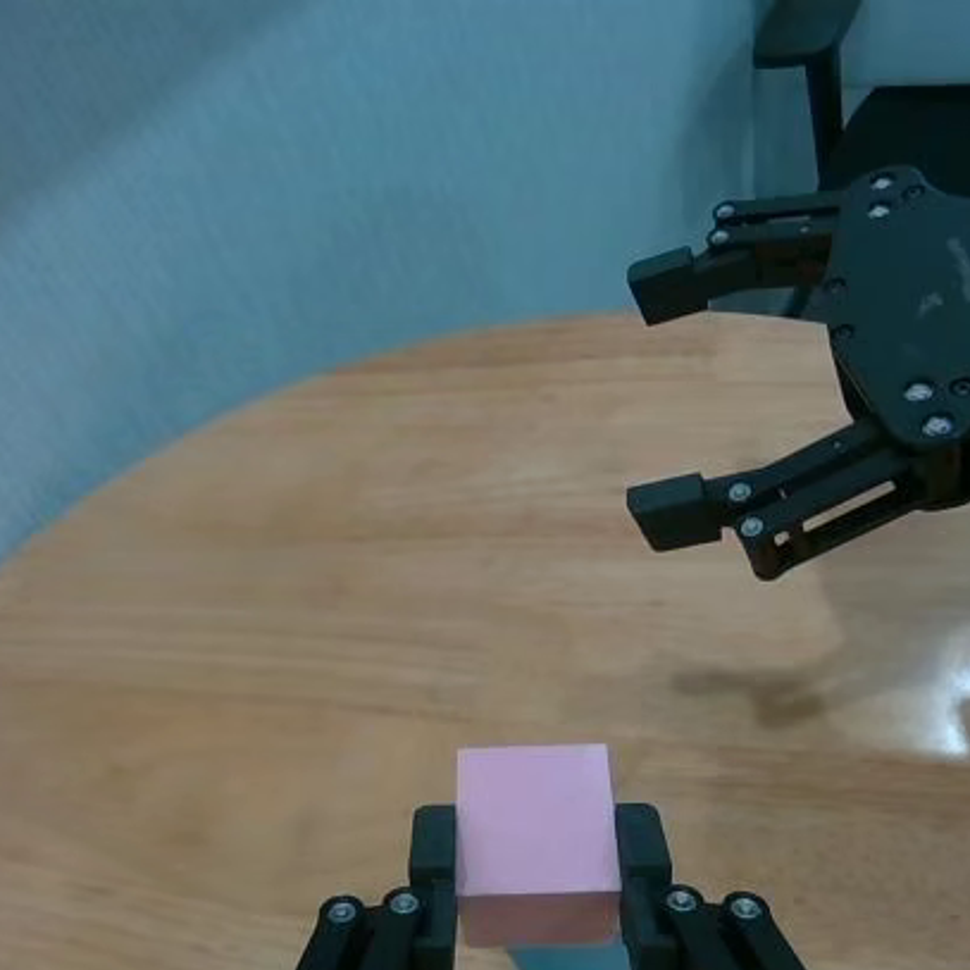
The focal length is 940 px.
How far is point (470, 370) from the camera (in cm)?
45.8
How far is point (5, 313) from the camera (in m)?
0.436
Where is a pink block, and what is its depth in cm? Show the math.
Pixel: (539, 868)
Opposite edges: (535, 746), (540, 941)
Apparent size = sqrt((540 - 535)^2 + (941 - 746)^2) = 195 px
True size: about 3.8 cm
Distance from the camera = focal length * true size / apparent size = 940 * 3.8 / 195 = 18.3 cm
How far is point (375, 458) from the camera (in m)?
0.434
